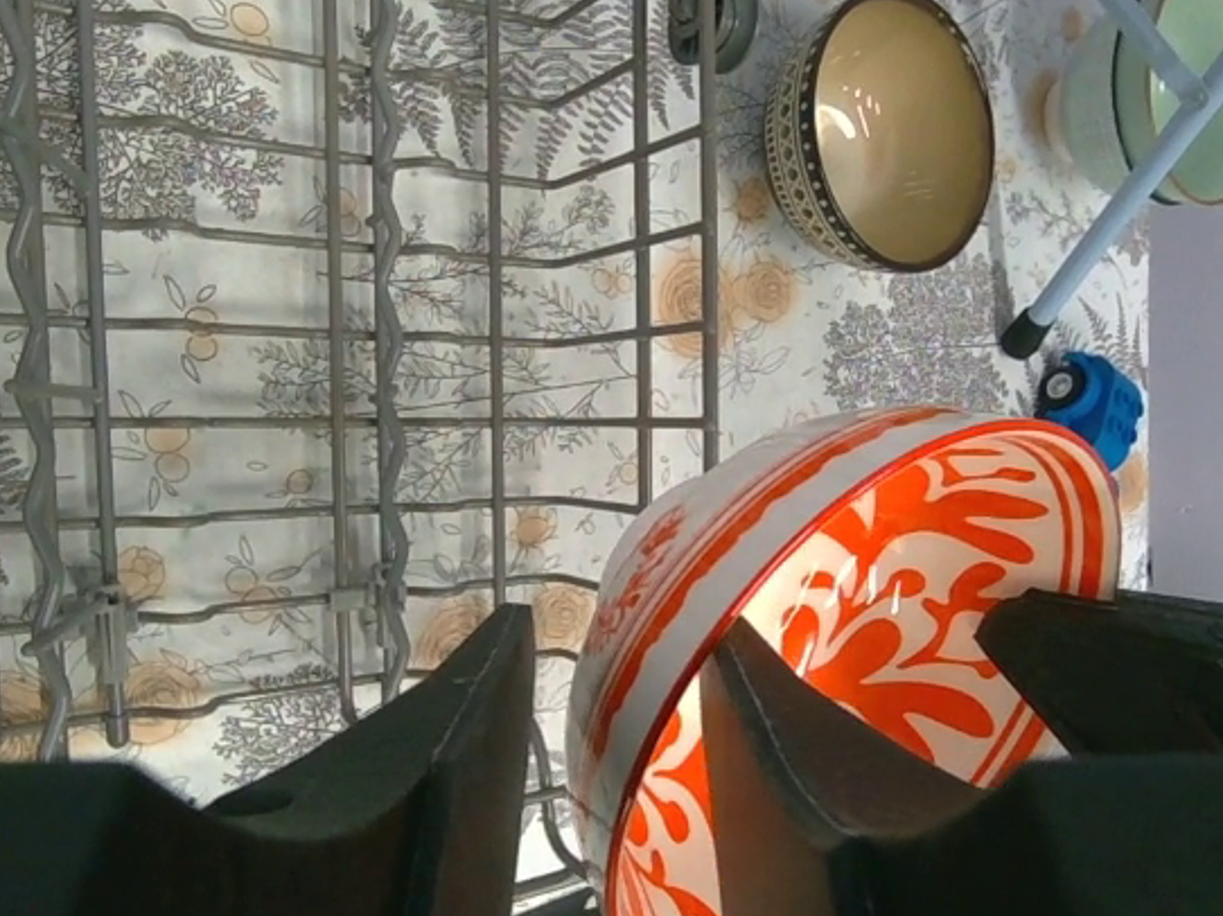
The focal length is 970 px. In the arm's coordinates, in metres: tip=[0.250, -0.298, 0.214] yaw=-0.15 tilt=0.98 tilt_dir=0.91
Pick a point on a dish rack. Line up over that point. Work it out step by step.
Dish rack: pixel (21, 215)
Going straight down, the gripper lands at: (620, 613)
Offset right in the image ≈ -0.063 m
Offset up in the image ≈ 0.088 m
Image right, in the arm's axes = (cos(yaw), sin(yaw)) = (cos(-0.15), sin(-0.15)) = (0.989, -0.149)
Image up, in the arm's axes = (-sin(yaw), cos(yaw)) = (0.149, 0.989)
Move = offset right × image right + offset up × image up = -0.063 × (0.989, -0.149) + 0.088 × (0.149, 0.989) = (-0.049, 0.096) m
Target = tip + move = (0.250, -0.298) + (-0.049, 0.096) = (0.201, -0.202) m
Distance to move = √((-0.049)² + 0.096²) = 0.108 m
Lined up already (within 0.02 m)? 0.108 ≥ 0.02, so no
